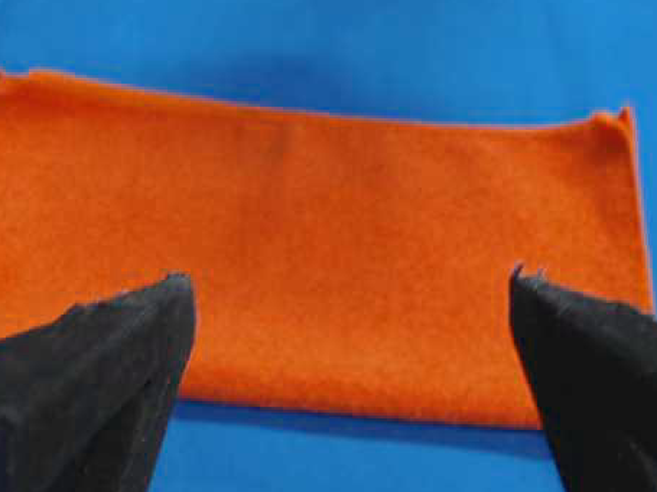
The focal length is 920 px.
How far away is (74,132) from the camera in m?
0.398

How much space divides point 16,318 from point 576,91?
0.266 m

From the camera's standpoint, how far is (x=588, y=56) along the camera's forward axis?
0.442 m

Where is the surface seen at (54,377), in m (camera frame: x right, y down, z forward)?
(-0.028, 0.013, 0.092)

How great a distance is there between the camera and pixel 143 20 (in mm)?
455

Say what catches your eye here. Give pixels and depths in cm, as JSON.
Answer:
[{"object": "towel", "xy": [273, 247], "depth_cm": 36.1}]

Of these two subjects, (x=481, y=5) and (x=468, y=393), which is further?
(x=481, y=5)

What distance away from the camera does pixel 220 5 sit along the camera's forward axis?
1.520 ft

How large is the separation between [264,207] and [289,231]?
0.055 ft

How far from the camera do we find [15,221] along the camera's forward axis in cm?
36.9

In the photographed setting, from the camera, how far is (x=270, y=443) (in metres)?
0.320

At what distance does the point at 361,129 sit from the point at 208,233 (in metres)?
0.086

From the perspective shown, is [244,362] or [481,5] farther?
[481,5]

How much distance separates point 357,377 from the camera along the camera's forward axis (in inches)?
12.76

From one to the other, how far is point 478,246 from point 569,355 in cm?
23.8

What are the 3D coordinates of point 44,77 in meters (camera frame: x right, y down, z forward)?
(-0.128, -0.076, 0.413)

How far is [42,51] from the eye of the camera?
0.442 m

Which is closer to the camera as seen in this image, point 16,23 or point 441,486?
point 441,486
